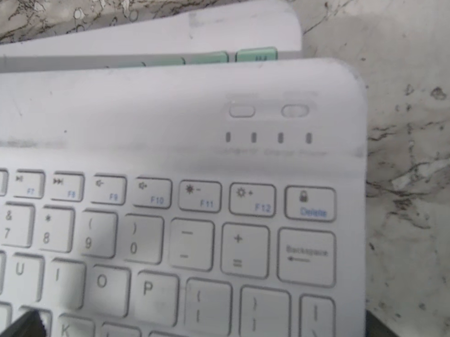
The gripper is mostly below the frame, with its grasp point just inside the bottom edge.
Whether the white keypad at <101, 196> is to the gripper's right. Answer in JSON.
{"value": false}
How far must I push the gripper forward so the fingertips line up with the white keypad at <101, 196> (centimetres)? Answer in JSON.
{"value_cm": 3.0}
